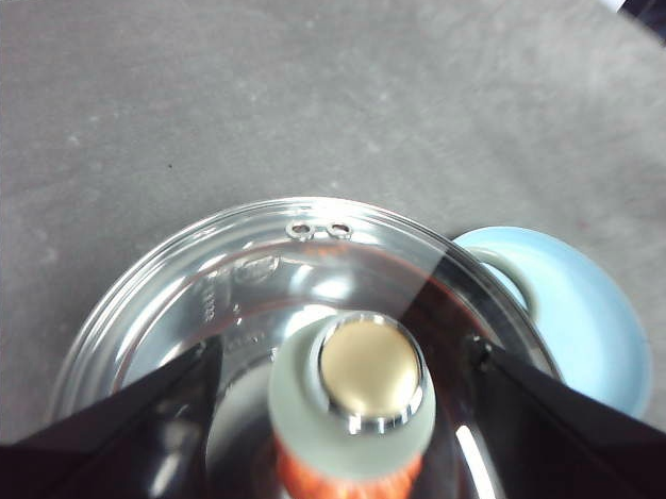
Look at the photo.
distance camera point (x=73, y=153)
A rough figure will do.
Looks like 0.45 metres.
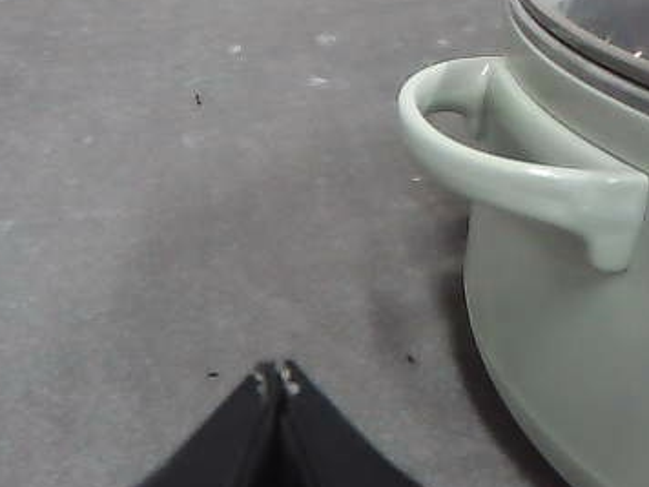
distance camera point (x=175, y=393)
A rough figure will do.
Looks like 0.30 metres.
